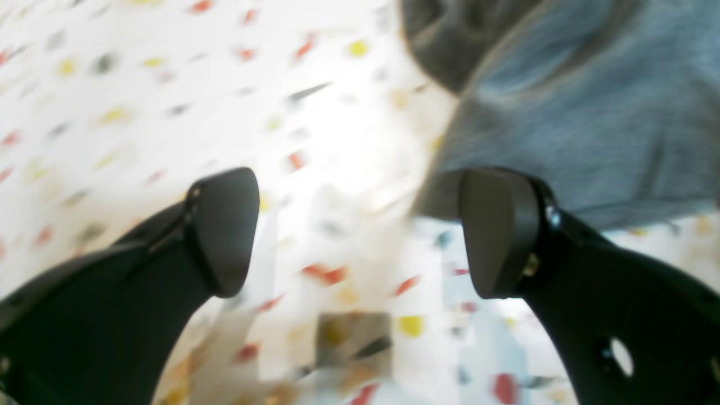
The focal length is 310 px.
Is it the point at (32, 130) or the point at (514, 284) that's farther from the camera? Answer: The point at (32, 130)
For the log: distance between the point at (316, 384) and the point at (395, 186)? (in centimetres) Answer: 9.9 cm
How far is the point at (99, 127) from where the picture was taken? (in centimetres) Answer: 15.7 cm
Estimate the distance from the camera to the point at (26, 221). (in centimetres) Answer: 14.9 cm
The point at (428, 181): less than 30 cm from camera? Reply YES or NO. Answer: YES
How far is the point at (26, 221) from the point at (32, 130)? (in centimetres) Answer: 4.8 cm
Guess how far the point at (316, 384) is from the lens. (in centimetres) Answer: 13.9 cm
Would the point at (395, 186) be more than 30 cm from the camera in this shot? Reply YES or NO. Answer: NO
